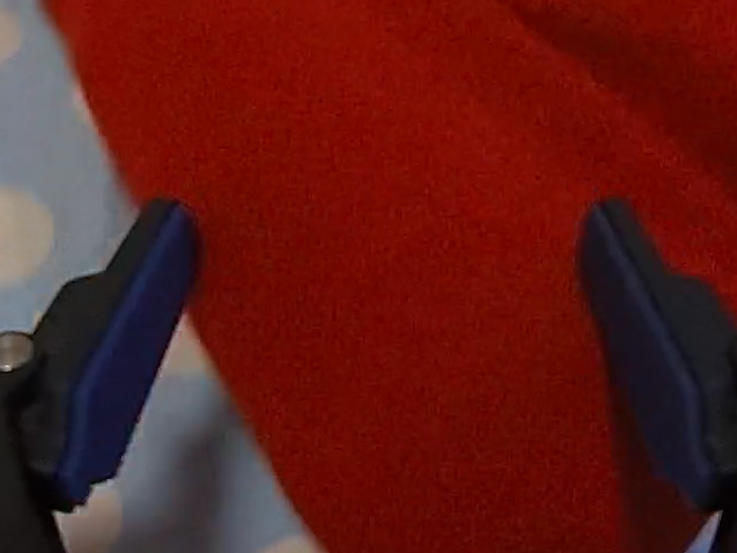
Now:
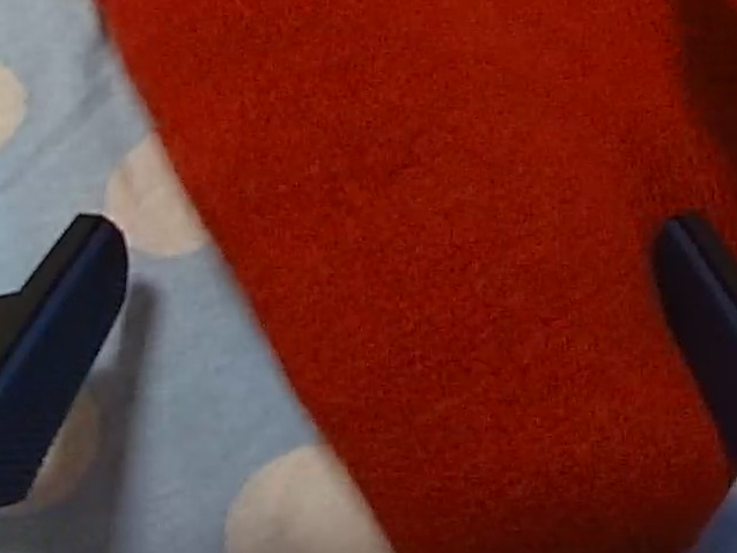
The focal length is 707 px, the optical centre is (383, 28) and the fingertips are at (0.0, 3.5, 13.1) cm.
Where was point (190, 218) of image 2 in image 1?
[195, 344]
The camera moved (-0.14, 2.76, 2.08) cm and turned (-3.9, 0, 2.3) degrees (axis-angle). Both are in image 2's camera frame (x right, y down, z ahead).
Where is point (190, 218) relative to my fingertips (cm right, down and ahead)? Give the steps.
Match in image 1: (195, 344)
Lens distortion: too large to triangulate
Depth ≈ 13.4 cm
Right of the camera ≈ -3.9 cm
Down from the camera ≈ 3.8 cm
From the fingertips = (right, down, depth) − fingertips = (-3.9, 3.8, 13.4) − (0.0, 3.5, 13.1) = (-3.9, 0.3, 0.3) cm
Between the fingers? maybe
